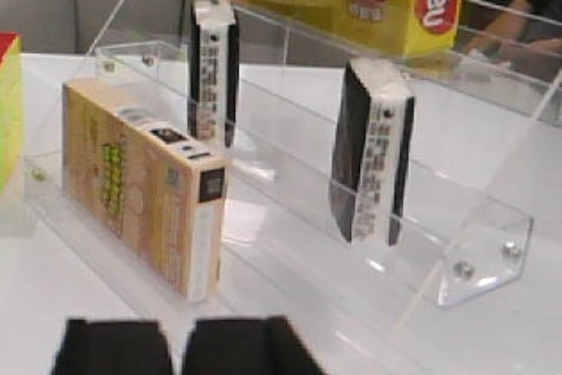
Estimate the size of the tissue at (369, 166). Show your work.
Actual span ≈ 8.2 cm
Edge pixels: (361, 239), (381, 62)
Apparent span = √((381 − 361)² + (239 − 62)²) = 178 px
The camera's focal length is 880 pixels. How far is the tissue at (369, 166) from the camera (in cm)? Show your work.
Depth = focal length × actual span / apparent span = 880 × 8.2 / 178 = 40.5 cm
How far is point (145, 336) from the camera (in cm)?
10.8
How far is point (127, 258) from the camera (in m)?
0.528
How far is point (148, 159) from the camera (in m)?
0.491
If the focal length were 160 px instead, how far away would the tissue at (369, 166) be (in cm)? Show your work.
Depth = focal length × actual span / apparent span = 160 × 8.2 / 178 = 7.4 cm
